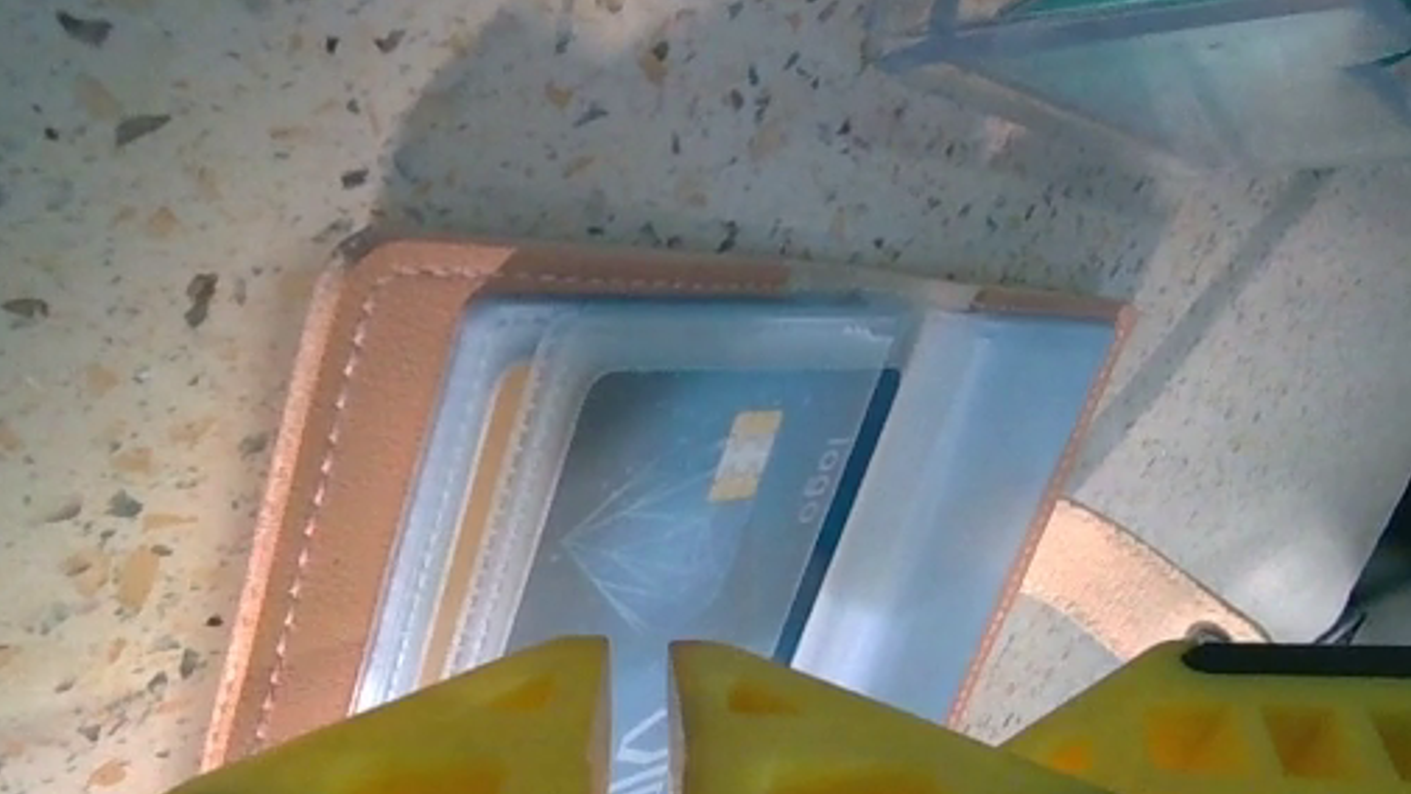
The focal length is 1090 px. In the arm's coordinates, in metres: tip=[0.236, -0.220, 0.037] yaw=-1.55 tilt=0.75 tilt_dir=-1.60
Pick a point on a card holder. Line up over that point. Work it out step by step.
Card holder: at (303, 499)
Where the gripper would land: (524, 597)
Offset right in the image ≈ -0.017 m
Offset up in the image ≈ 0.017 m
Image right, in the arm's axes = (cos(yaw), sin(yaw)) = (cos(-1.55), sin(-1.55)) = (0.021, -1.000)
Image up, in the arm's axes = (-sin(yaw), cos(yaw)) = (1.000, 0.021)
Move = offset right * image right + offset up * image up = -0.017 * (0.021, -1.000) + 0.017 * (1.000, 0.021) = (0.017, 0.017) m
Target = tip + move = (0.236, -0.220) + (0.017, 0.017) = (0.253, -0.203) m
Distance to move = sqrt(0.017^2 + 0.017^2) = 0.024 m
Lined up before moving (within 0.02 m)? 0.024 >= 0.02, so no
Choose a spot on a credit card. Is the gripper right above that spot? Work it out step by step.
Credit card: at (694, 499)
Where the gripper would land: (524, 597)
Offset right in the image ≈ 0.022 m
Offset up in the image ≈ 0.001 m
Image right, in the arm's axes = (cos(yaw), sin(yaw)) = (cos(-1.55), sin(-1.55)) = (0.021, -1.000)
Image up, in the arm's axes = (-sin(yaw), cos(yaw)) = (1.000, 0.021)
Move = offset right * image right + offset up * image up = 0.022 * (0.021, -1.000) + 0.001 * (1.000, 0.021) = (0.001, -0.022) m
Target = tip + move = (0.236, -0.220) + (0.001, -0.022) = (0.237, -0.242) m
Distance to move = sqrt(0.001^2 + (-0.022)^2) = 0.022 m
Lined up (within 0.02 m)? 0.022 >= 0.02, so no
